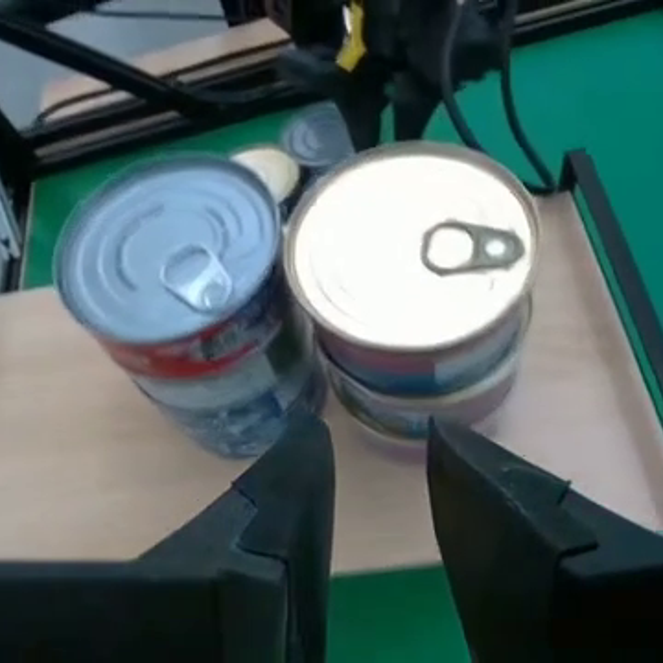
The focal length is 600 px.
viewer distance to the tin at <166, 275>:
21.3 cm
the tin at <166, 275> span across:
8.0 cm
